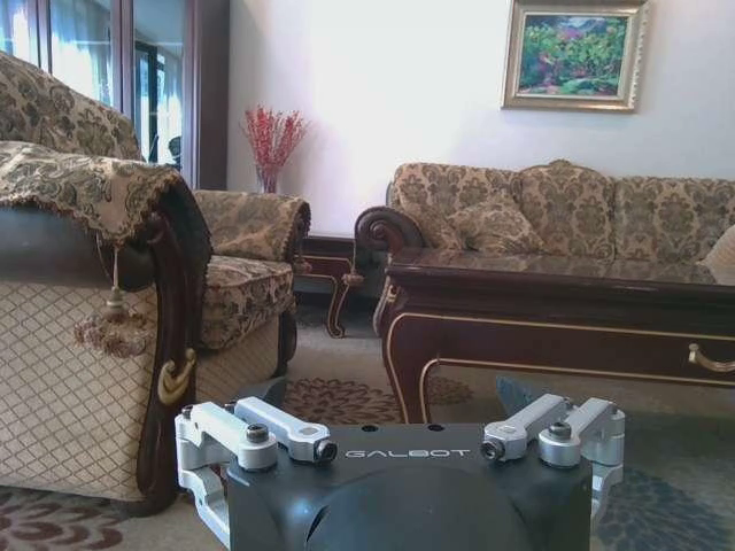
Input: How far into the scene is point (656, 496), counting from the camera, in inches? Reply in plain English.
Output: Measured from the camera, point (656, 496) is 41.1 in away.
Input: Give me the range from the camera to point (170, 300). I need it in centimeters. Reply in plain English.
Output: From where the picture was taken, point (170, 300) is about 85.3 cm away.
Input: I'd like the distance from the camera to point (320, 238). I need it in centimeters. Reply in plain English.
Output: From where the picture was taken, point (320, 238) is about 221.5 cm away.
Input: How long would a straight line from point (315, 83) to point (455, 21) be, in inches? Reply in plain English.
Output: Point (315, 83) and point (455, 21) sit about 37.9 in from each other.
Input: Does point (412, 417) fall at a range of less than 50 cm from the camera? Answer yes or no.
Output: no
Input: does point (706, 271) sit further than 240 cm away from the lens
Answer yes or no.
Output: no
